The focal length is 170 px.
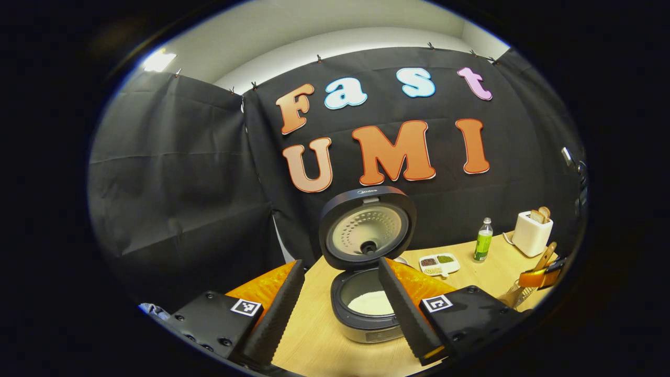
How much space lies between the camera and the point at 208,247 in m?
0.594

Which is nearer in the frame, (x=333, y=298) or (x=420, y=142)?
(x=333, y=298)

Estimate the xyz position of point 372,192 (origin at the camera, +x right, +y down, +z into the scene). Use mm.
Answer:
(73, 4, 319)

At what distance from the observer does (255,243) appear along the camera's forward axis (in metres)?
0.906

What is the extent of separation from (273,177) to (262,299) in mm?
1060

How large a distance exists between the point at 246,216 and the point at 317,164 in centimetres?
55.0

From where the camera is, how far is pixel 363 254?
41.4cm

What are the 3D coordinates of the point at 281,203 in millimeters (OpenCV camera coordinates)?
(-364, 97, 1085)

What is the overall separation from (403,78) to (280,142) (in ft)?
2.759

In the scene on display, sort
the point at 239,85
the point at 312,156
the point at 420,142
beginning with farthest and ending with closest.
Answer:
the point at 239,85 > the point at 312,156 > the point at 420,142

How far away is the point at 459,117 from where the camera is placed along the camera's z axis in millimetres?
560

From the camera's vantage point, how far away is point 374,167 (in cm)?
76.8

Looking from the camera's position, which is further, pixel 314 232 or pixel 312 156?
pixel 314 232

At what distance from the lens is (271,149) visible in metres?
1.026

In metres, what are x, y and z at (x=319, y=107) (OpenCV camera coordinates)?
(-0.088, -0.532, 0.834)

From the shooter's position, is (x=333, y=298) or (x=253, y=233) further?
(x=253, y=233)

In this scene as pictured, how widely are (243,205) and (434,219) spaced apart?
1045mm

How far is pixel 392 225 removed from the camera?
0.374 meters

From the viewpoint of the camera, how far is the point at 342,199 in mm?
324

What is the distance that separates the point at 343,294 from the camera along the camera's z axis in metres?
0.332

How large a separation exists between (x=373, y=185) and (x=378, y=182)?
0.029 m

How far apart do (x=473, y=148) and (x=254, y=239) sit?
131.9 centimetres

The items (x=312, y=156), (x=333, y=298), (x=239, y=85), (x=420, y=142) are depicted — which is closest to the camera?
(x=333, y=298)
